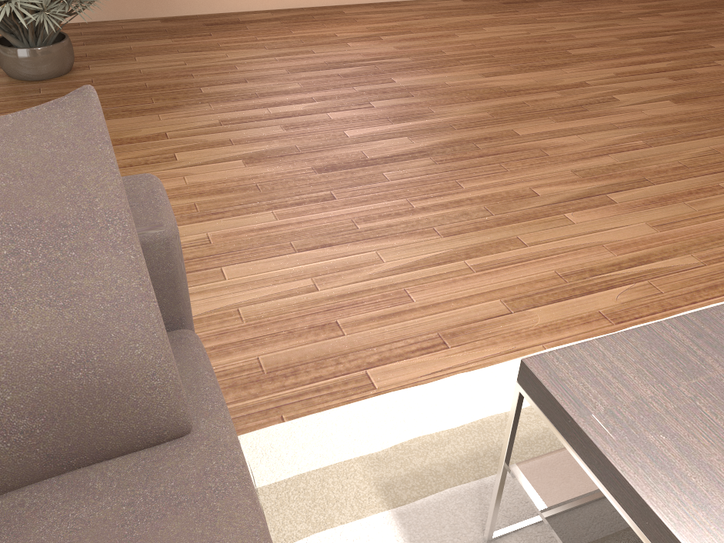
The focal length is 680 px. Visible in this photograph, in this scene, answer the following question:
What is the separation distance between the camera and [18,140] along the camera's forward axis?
108 centimetres

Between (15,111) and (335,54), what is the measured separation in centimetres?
202

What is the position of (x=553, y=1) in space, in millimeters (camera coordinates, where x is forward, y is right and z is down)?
(6039, 1695, -2386)

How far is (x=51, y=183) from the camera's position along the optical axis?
103cm

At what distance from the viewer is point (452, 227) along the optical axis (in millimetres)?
2759

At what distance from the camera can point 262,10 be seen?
18.1 feet

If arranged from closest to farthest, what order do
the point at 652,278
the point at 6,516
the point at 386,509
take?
the point at 6,516
the point at 386,509
the point at 652,278

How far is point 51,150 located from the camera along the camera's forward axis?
1.07m

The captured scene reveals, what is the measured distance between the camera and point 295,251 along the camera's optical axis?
102 inches

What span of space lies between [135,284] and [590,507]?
961 mm

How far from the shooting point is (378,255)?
2.57 meters

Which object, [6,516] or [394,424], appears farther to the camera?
[394,424]

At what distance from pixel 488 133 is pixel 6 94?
2.68 metres

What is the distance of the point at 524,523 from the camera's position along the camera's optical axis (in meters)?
1.60

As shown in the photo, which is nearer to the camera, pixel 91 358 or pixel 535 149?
pixel 91 358

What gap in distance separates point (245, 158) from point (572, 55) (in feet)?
8.81

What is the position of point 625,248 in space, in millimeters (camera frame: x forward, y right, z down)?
(2657, 1028, -89)

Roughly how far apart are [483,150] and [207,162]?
134cm

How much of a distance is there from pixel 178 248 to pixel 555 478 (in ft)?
2.91

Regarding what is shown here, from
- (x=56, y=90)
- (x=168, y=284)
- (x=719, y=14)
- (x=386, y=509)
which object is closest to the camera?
(x=168, y=284)

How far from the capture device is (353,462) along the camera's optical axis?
1.75 metres

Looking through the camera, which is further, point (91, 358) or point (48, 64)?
point (48, 64)

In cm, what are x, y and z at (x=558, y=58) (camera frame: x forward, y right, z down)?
(466, 134, -145)
